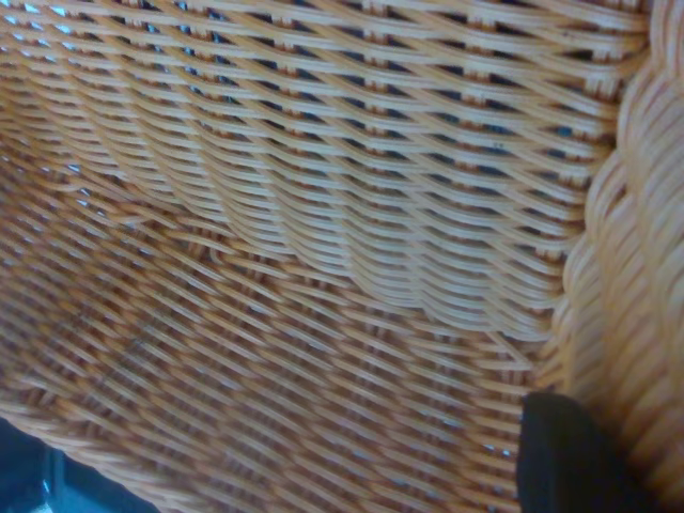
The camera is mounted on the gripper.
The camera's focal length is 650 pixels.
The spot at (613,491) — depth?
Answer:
8.9 centimeters.
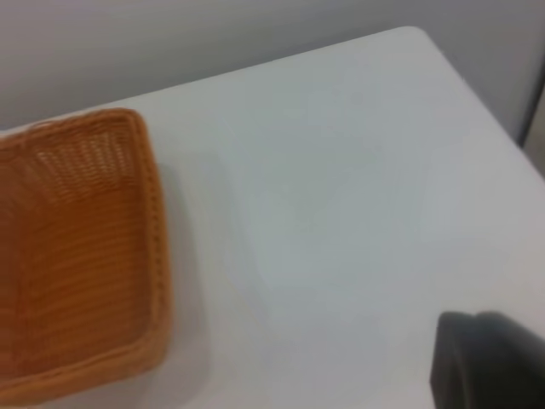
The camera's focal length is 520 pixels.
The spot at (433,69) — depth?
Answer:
59.3 centimeters.
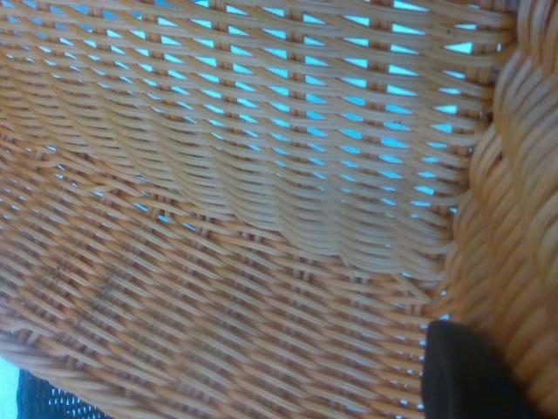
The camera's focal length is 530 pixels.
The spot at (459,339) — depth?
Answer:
11.1 centimeters.
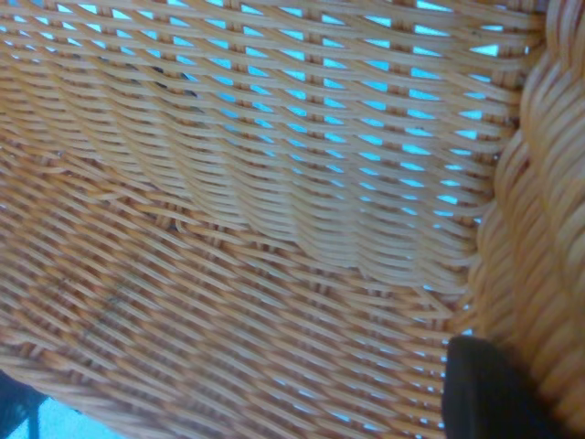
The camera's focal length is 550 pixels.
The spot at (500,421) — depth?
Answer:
9.0 centimeters.
